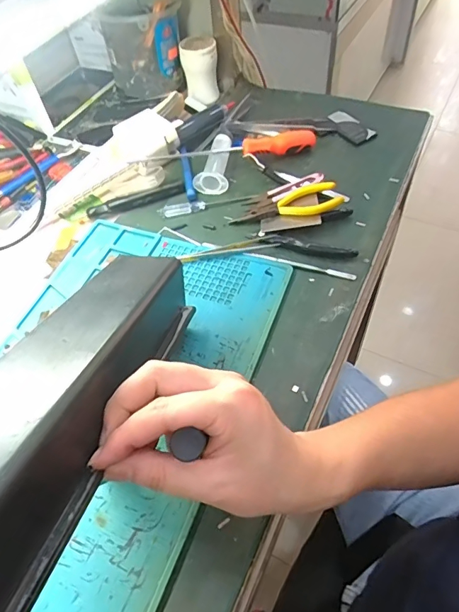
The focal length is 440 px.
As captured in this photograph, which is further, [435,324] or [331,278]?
[435,324]

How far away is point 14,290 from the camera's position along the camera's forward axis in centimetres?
48.8

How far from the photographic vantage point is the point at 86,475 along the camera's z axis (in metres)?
0.231

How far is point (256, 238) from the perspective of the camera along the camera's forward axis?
49.1 centimetres

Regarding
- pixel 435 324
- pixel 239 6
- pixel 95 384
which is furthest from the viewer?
pixel 435 324

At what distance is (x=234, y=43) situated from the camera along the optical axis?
24.84 inches

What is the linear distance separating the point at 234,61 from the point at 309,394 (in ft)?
1.776

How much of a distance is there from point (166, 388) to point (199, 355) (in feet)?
0.515

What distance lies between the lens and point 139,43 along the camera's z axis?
62.0 centimetres

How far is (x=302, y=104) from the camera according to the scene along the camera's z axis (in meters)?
0.673

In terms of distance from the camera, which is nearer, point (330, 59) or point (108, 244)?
point (108, 244)

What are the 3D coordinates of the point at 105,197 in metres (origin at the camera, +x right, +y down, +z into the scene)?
(-0.158, -0.138, 0.557)

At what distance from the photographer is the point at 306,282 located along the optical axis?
45.7 centimetres

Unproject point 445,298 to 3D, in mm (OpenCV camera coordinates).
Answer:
(691, -24, 1402)

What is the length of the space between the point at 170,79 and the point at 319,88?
0.956 m

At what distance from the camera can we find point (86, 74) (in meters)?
0.778

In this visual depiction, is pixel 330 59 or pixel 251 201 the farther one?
pixel 330 59

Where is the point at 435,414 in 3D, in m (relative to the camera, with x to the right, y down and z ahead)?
(0.163, 0.086, 0.347)

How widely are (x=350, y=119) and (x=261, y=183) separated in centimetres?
17.7

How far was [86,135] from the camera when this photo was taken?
641 millimetres

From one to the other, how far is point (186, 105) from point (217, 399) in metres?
0.555

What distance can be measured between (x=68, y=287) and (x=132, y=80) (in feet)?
1.251

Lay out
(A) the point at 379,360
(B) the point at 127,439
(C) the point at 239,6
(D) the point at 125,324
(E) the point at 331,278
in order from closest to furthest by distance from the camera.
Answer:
(B) the point at 127,439, (D) the point at 125,324, (E) the point at 331,278, (C) the point at 239,6, (A) the point at 379,360
